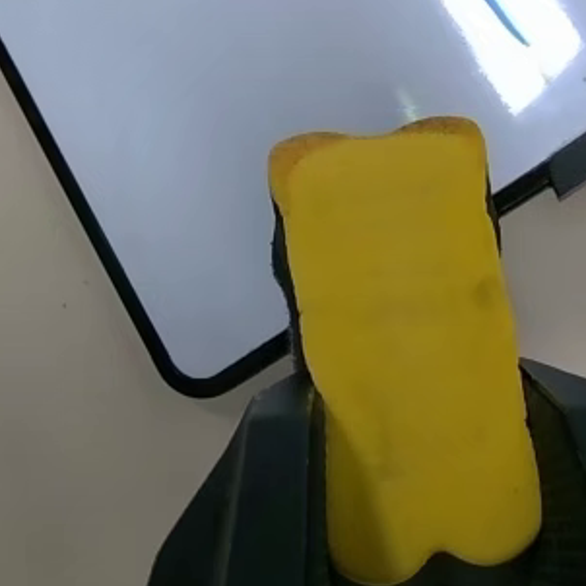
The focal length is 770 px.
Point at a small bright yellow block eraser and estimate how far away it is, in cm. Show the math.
Location: (389, 237)
Opposite edges: (309, 366), (512, 333)
Size in pixels = √((512 - 309)² + (366 - 333)²) = 206 px
Real size ≈ 2.4 cm
Depth = focal length · real size / size in pixels = 770 · 2.4 / 206 = 9.0 cm
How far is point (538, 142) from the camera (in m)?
0.16
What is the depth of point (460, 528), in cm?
7.9
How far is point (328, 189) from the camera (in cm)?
9.7
